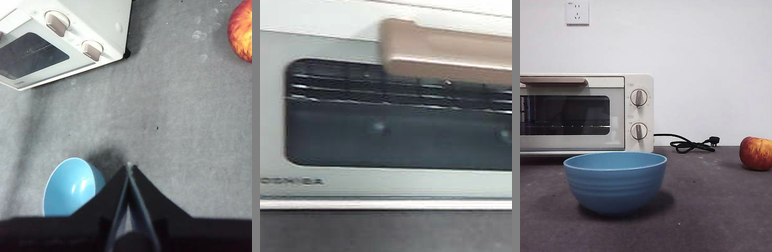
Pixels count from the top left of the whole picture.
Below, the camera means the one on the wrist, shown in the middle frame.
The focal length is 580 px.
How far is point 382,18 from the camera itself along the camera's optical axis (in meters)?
0.28

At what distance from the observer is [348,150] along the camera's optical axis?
358 mm

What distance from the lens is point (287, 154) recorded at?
1.165 feet

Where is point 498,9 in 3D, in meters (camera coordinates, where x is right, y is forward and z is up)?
(0.053, 0.275, 0.055)

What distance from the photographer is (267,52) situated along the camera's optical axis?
293 mm

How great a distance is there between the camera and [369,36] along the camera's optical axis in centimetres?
28.7

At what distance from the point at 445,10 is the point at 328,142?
0.378ft

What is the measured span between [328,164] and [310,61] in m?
0.09

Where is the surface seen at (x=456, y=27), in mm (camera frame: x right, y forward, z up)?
(33, 279, 46)

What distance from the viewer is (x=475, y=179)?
0.39 m

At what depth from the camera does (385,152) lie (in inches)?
14.20

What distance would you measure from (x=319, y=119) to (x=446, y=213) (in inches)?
5.99

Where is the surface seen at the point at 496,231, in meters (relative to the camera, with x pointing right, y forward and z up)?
(0.083, 0.436, -0.080)

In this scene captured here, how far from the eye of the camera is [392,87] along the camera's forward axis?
31.8 cm

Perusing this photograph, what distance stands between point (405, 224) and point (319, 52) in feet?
0.59

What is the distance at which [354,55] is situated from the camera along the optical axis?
0.30m

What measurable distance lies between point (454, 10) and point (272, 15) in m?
0.08
